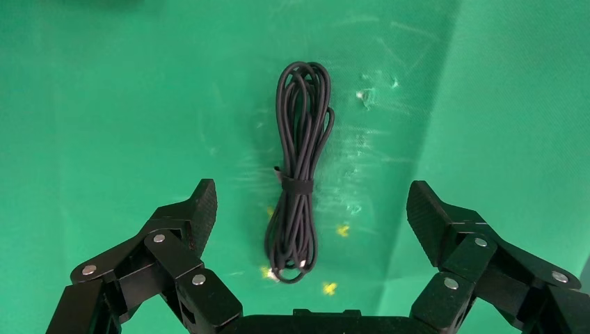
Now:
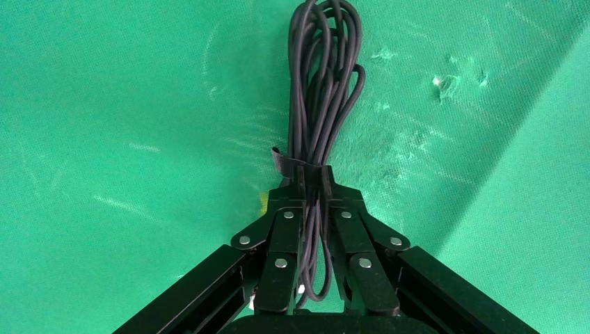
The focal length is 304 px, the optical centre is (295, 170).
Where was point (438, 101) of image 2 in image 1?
[366, 109]
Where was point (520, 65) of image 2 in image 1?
[417, 63]
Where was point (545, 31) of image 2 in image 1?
[428, 33]
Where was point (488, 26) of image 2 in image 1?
[382, 44]
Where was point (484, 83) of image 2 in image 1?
[395, 84]
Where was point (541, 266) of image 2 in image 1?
[491, 205]
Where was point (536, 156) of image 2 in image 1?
[455, 124]
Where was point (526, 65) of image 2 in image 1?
[422, 62]
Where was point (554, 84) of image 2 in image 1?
[449, 68]
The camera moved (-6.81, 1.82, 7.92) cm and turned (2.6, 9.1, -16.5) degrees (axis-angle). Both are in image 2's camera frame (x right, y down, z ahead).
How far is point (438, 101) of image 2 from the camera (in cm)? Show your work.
Same point in image 1: (366, 109)
Lens distortion: small
With the camera's turn undone = (366, 109) rotated by (-2.6, -9.1, 16.5) degrees = (329, 140)
Disparity in x = 329 − 438 = -109 px
Pixels from centre = 329 − 295 = 34 px
Depth = (focal length × move right − pixels from centre × move ahead) / disparity = (304 × (-6.81) − 34 × 7.92) / (-109) = (-2070.24 − 269.28) / (-109) = -2339.52 / (-109) = 21.5 cm
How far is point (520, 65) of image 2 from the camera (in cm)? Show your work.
Same point in image 1: (417, 63)
Lens distortion: small
With the camera's turn undone = (417, 63) rotated by (-2.6, -9.1, 16.5) degrees = (385, 113)
Disparity in x = 385 − 520 = -135 px
Pixels from centre = 385 − 295 = 90 px
Depth = (focal length × move right − pixels from centre × move ahead) / disparity = (304 × (-6.81) − 90 × 7.92) / (-135) = (-2070.24 − 712.8) / (-135) = -2783.04 / (-135) = 20.6 cm
